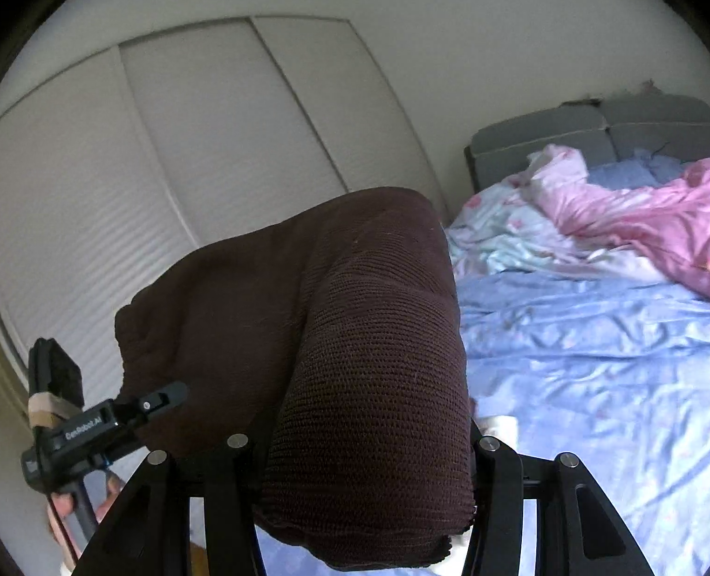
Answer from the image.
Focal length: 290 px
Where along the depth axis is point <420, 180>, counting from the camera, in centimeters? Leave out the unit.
196.3

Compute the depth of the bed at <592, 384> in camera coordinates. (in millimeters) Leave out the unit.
296

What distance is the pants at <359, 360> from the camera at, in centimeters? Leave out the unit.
7.9

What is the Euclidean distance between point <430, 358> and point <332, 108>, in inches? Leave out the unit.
70.3

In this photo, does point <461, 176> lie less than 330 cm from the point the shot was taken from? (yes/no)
yes

